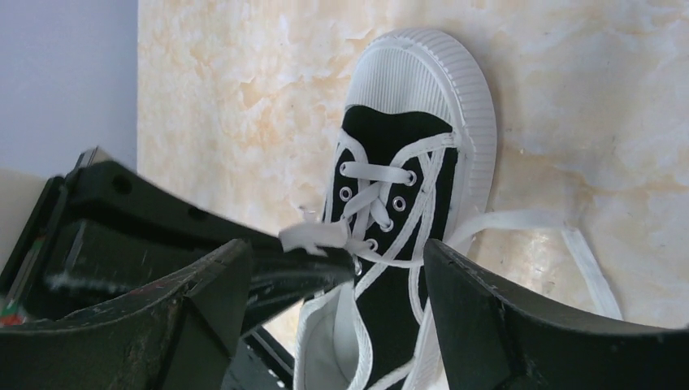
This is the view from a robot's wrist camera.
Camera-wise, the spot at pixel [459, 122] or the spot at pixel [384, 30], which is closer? the spot at pixel [459, 122]
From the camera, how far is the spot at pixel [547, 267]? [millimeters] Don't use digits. one hundred ninety-one millimetres
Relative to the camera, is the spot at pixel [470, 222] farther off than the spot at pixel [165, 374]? yes
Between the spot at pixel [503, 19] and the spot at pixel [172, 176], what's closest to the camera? the spot at pixel [503, 19]
